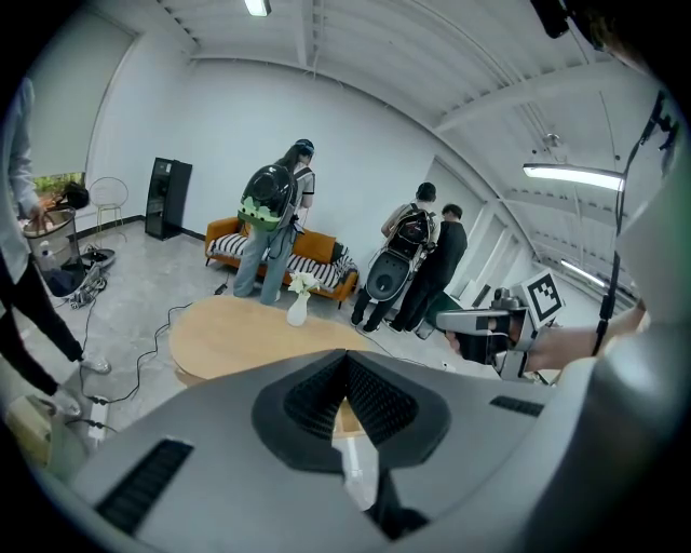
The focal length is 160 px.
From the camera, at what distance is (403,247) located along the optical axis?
4.455 ft

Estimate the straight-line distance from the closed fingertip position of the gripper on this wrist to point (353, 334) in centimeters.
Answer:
93.2

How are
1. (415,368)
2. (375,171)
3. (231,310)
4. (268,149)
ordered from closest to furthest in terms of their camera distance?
(415,368) → (231,310) → (268,149) → (375,171)

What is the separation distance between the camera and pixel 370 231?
228.1cm

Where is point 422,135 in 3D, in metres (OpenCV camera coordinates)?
(1.110, -1.996, 1.811)

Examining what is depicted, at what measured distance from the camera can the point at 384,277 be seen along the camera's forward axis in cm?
140.1

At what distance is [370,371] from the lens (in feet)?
0.26

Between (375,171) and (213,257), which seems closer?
(213,257)

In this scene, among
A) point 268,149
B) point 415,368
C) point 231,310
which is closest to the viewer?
point 415,368

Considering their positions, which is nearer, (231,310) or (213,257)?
(231,310)

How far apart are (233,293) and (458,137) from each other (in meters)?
3.54

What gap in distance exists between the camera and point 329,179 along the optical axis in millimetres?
1908

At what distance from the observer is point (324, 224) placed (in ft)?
6.97

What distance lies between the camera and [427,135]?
181.3 cm

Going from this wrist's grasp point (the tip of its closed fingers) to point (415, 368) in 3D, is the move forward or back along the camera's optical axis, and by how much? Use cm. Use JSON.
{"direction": "back", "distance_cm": 3.3}

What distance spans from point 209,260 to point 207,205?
0.78m

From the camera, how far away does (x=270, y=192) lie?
879 mm

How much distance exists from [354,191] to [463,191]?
2094 millimetres

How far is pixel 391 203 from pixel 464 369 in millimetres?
2582

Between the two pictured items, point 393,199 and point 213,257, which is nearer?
point 213,257

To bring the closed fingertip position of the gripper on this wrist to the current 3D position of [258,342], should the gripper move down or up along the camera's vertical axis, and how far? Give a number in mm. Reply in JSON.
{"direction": "down", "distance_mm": 254}

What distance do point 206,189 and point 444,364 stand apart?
3.84 meters

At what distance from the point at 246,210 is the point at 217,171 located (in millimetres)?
1526

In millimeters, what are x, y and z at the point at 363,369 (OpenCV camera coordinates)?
(10, 55, 86)

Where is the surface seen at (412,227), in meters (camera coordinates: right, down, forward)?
(0.562, -0.389, 1.282)

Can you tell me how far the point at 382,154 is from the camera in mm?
1876

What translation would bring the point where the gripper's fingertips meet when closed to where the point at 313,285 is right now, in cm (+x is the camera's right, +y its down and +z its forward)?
(-16.5, 0.5, 68.4)
